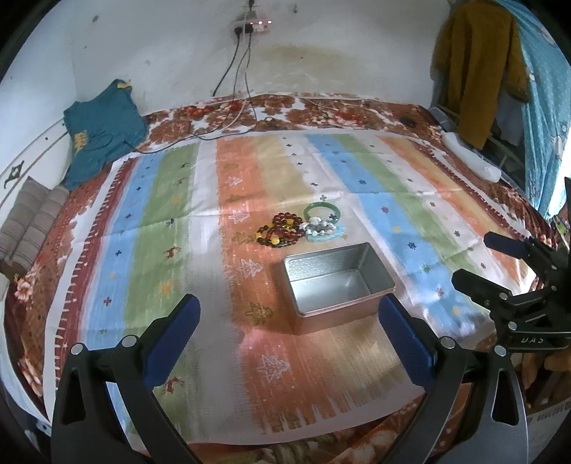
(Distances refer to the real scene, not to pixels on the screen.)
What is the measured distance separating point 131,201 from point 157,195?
81 mm

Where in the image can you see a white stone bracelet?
[318, 227]

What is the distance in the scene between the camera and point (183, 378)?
21.5cm

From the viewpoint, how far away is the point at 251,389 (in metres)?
0.216

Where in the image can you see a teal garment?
[104,129]

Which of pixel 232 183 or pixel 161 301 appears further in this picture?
pixel 232 183

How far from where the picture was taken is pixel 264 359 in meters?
0.249

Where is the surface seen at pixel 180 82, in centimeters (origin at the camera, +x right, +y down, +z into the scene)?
(-52.3, -73.5, 77.3)

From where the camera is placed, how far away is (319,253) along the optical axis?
1.018ft

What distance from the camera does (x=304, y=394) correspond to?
21.5cm

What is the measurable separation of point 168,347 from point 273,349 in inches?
8.54

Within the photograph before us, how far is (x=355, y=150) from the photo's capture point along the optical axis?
2.300 feet

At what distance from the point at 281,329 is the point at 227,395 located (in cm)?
12.1

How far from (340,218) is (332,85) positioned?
0.913 metres

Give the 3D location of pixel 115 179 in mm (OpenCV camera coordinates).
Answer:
(-555, -178, 522)

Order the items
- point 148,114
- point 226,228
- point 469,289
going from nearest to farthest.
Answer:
point 469,289 → point 226,228 → point 148,114

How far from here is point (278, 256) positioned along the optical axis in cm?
38.2

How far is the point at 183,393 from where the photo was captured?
19.9 centimetres

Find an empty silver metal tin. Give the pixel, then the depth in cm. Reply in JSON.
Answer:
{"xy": [339, 282], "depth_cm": 34.6}

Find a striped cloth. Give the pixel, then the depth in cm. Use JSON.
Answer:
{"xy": [200, 250], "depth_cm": 37.1}

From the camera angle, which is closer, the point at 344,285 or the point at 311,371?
the point at 311,371
